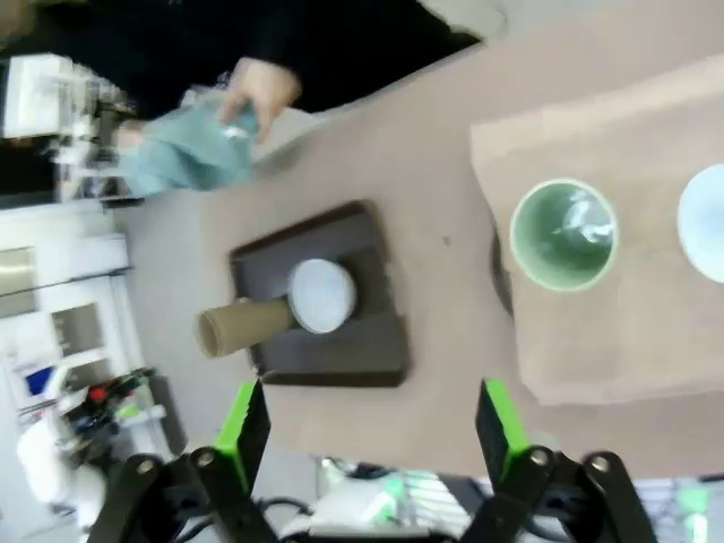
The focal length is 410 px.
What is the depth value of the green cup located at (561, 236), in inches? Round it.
15 in
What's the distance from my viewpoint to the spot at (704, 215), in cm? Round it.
29 cm
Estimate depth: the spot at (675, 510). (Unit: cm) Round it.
48 cm
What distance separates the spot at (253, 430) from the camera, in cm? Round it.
12 cm
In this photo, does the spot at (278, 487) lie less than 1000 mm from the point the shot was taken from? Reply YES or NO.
NO
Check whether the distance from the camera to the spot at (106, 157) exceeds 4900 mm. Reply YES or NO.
NO
